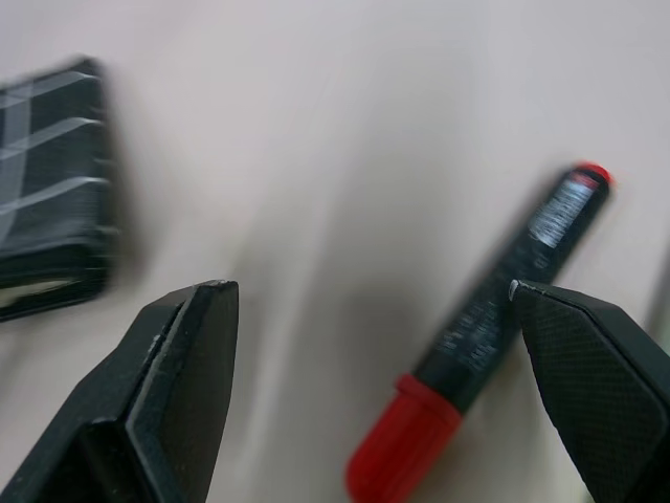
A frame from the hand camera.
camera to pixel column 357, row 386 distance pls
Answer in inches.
4.3
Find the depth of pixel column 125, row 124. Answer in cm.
16.5
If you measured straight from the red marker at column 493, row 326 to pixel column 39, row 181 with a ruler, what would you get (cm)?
15.3
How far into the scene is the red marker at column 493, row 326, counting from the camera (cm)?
10.7
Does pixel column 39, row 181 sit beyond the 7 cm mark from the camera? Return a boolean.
True
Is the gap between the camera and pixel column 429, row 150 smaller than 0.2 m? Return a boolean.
True
